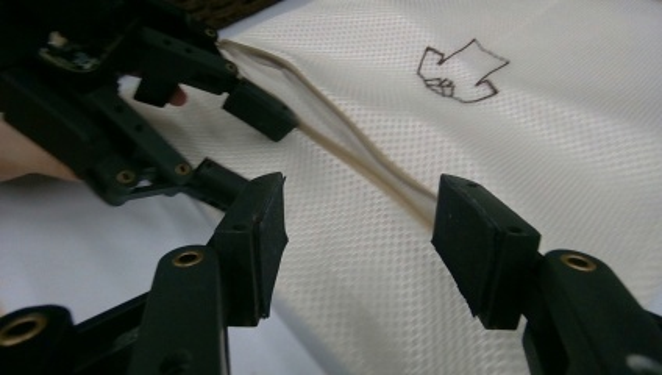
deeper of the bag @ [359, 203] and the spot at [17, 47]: bag @ [359, 203]
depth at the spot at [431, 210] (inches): 6.7
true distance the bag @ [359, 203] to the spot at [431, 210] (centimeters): 3.6
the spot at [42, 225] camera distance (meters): 0.184
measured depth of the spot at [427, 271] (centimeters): 15.4
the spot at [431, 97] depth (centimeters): 22.6
